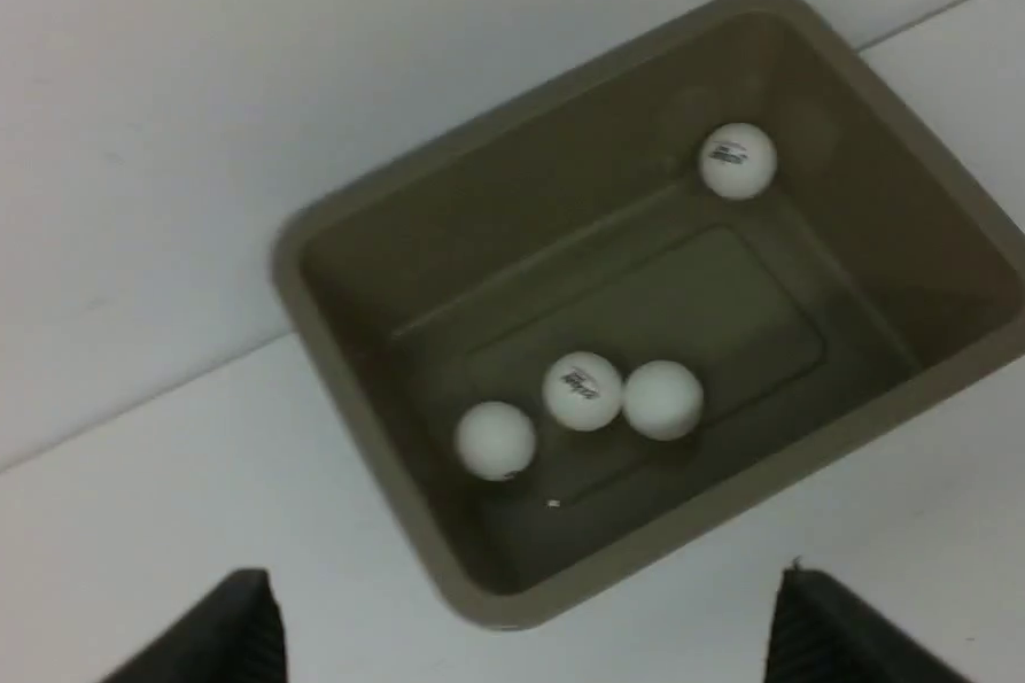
Would someone who claims the white table tennis ball at pixel (738,150) lies left of the image centre be mistaken?
yes
Which of the plain ball at pixel (494,429) or the white table tennis ball at pixel (738,150) could be slid left, as the camera sees it, without getting any closer to the other?
the plain ball
Pulling a blind down over this picture from the top, which disappears first: the plain ball at pixel (494,429) or the white table tennis ball at pixel (738,150)?
the white table tennis ball
